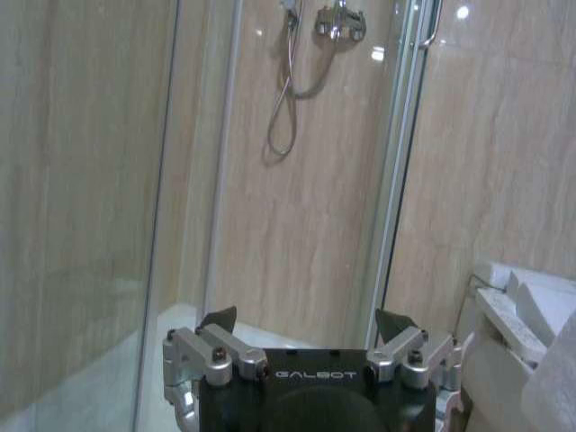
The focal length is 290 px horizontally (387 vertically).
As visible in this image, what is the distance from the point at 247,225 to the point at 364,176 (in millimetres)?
544

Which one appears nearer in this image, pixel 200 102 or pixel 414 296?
pixel 200 102

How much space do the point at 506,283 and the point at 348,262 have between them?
56.7 centimetres

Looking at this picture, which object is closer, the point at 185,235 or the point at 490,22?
the point at 185,235

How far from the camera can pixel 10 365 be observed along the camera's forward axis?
63.2 cm

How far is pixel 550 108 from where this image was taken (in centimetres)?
118.3

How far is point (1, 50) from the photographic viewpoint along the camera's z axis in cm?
52.6

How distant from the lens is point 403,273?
4.185 ft

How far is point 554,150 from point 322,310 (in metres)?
1.059

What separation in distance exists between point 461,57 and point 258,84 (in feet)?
2.792

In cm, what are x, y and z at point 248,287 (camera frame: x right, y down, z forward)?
(-21.1, 24.3, 135.8)

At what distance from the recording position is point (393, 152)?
87.4 centimetres

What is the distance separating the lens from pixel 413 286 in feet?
4.173

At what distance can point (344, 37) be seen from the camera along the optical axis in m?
1.261

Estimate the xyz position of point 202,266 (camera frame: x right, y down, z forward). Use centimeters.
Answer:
(-19.7, 7.9, 62.6)

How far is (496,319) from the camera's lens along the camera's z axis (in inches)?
35.22

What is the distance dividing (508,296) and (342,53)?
0.934 metres

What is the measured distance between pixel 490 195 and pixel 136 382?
1.337 metres

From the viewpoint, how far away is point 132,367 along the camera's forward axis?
24.99 inches

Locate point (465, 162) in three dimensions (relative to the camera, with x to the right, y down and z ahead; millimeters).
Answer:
(711, -170, 1226)
